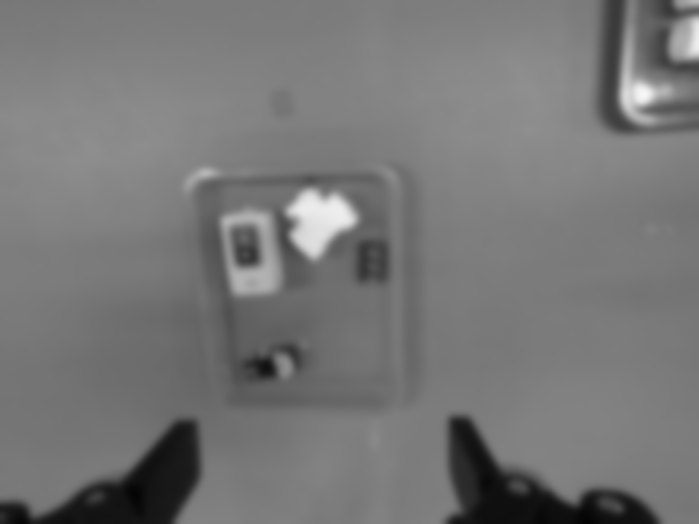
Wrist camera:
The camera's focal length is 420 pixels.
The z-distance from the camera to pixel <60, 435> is six hundred forty-four millimetres.
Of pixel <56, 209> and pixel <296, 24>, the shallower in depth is pixel <296, 24>.
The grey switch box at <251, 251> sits four hundred ninety-four millimetres from the camera.
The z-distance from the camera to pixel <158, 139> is five hundred twenty-four millimetres.
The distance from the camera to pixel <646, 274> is five hundred sixteen millimetres.
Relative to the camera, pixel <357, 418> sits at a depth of five hundred sixty millimetres.
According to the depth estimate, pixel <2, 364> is six hundred twenty-two millimetres from the camera.
